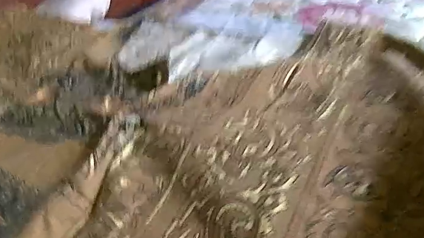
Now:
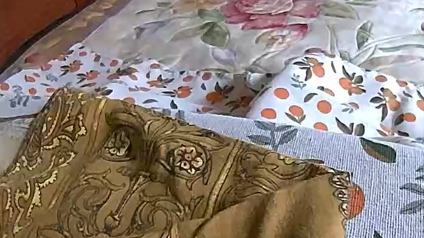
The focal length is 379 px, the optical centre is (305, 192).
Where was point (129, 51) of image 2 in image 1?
hidden
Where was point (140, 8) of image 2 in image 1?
[216, 6]
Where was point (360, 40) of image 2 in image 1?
out of view
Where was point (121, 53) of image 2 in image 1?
hidden
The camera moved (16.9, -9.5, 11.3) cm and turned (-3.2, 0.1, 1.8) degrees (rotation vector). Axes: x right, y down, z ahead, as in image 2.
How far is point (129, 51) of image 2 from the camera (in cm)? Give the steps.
In image 1: hidden, so can't triangulate
Depth ≈ 74.2 cm
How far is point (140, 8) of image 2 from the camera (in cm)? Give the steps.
In image 1: (216, 6)
Lens distortion: too large to triangulate
Depth ≈ 85.5 cm
